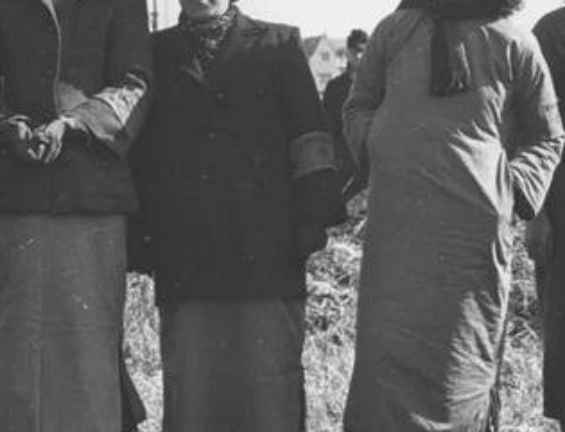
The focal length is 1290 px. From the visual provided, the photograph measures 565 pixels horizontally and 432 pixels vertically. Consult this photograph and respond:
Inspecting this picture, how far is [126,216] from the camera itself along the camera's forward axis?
4347 millimetres

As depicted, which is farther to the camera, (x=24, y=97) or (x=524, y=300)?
(x=524, y=300)

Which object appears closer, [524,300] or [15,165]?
[15,165]

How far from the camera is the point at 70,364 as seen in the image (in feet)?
13.8

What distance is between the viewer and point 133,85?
430cm

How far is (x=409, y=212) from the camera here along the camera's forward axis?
169 inches

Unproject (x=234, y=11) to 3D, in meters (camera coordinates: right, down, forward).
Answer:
(-0.17, -0.72, 4.50)

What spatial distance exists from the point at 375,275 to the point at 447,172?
424 mm

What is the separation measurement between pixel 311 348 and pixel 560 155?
3370 mm

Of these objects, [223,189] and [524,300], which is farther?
[524,300]

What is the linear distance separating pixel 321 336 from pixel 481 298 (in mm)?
3642

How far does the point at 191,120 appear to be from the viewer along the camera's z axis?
439 cm

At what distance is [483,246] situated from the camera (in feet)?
14.1

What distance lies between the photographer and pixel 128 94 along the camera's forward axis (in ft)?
13.9

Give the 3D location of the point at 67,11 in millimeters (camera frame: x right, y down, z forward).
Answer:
(-719, -683, 4302)

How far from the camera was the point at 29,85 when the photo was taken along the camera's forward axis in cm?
426

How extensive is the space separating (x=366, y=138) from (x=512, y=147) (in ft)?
1.71

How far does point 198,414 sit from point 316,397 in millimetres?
2239

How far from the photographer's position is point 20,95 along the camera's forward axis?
4265 millimetres

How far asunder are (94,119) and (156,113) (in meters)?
0.36

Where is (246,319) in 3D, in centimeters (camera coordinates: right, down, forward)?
(-12, 35, 432)
